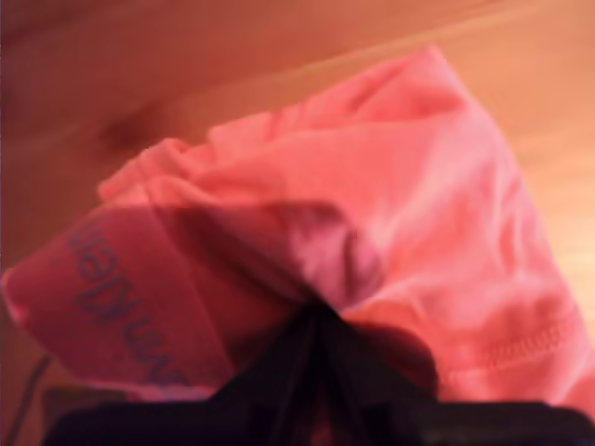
Depth to the point at (48, 152), please. Roughly is fine. Approximately 17 cm
the depth at the point at (386, 44)? Roughly is fine. Approximately 13 cm
Is the point at (247, 96) nearer the camera than the point at (530, 84) is? Nope
How far is it from the point at (530, 84) over to the point at (181, 188)? Roughly is fine. Approximately 10 cm
Quick one: depth of the point at (181, 188)? Roughly is fine. Approximately 11 cm
Estimate how far from the lens the point at (401, 404) is. Roughly is fine. Approximately 6 cm
